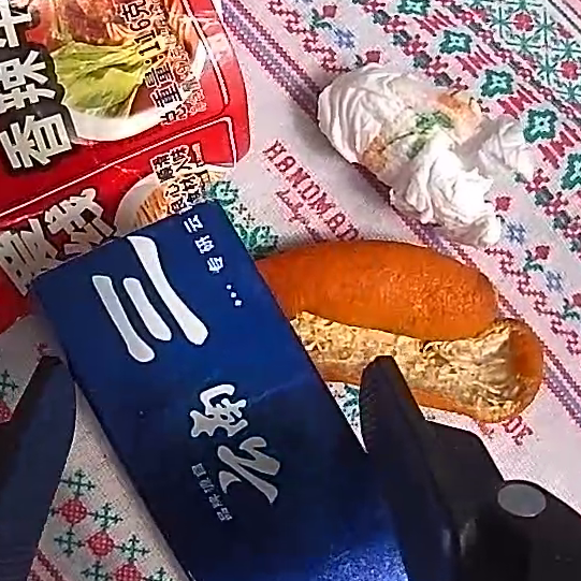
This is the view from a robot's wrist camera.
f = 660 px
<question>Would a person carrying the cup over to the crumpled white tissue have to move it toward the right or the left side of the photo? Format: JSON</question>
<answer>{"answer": "right"}</answer>
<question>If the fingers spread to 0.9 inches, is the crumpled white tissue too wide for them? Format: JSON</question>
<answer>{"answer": true}</answer>
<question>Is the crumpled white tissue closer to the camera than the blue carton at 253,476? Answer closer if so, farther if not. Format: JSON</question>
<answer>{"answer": "farther"}</answer>
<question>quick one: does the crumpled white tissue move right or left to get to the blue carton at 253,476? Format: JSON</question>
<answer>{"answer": "left"}</answer>
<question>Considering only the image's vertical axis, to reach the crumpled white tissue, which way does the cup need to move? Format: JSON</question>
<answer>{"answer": "down"}</answer>
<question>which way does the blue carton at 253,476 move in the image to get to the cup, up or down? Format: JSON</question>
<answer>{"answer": "up"}</answer>
